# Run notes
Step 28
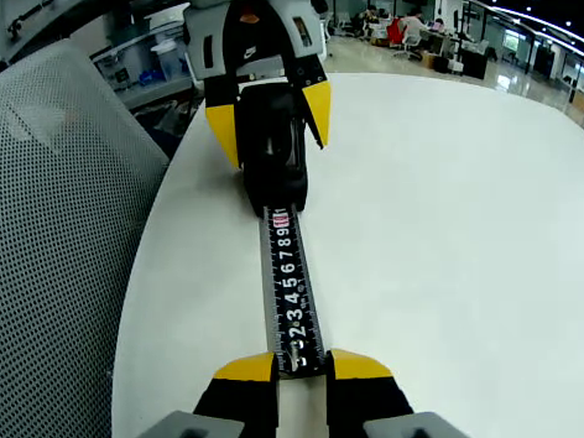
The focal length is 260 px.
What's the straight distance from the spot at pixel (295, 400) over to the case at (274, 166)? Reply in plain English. A string stretched from the spot at pixel (295, 400) to the case at (274, 166) would measure 141 mm.
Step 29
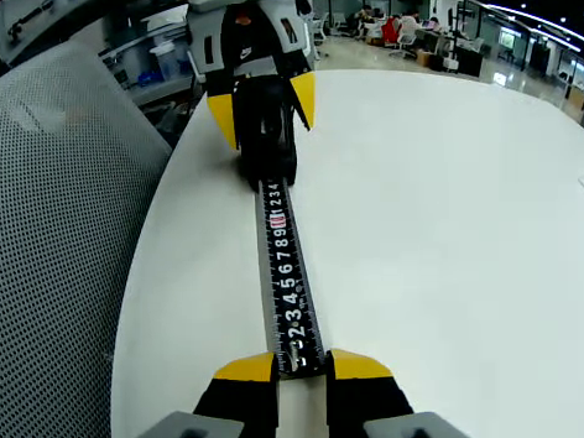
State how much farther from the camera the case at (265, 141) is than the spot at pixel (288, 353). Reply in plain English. From the viewpoint, the case at (265, 141) is farther than the spot at pixel (288, 353) by approximately 80 mm.
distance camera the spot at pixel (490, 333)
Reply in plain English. The camera depth at the spot at pixel (490, 333) is 115 mm.
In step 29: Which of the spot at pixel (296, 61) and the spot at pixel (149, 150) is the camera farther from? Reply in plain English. Depth comparison of the spot at pixel (296, 61) and the spot at pixel (149, 150): the farther is the spot at pixel (149, 150).
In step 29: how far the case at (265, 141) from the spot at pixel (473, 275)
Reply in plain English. The estimated distance from the spot at pixel (473, 275) to the case at (265, 141) is 181 mm.
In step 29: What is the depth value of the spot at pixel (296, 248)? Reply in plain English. Relative to the camera, the spot at pixel (296, 248) sits at a depth of 164 mm.
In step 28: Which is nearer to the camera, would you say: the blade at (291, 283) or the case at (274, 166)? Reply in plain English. Comparing the blade at (291, 283) and the case at (274, 166), the smaller distance from the camera belongs to the blade.
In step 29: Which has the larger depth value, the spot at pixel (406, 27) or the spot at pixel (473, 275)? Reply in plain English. Comparing how far the spot at pixel (406, 27) and the spot at pixel (473, 275) are from the camera, the farther is the spot at pixel (406, 27).
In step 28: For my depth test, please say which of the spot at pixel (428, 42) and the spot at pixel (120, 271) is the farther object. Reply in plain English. As for the spot at pixel (428, 42) and the spot at pixel (120, 271), the farther away is the spot at pixel (428, 42).
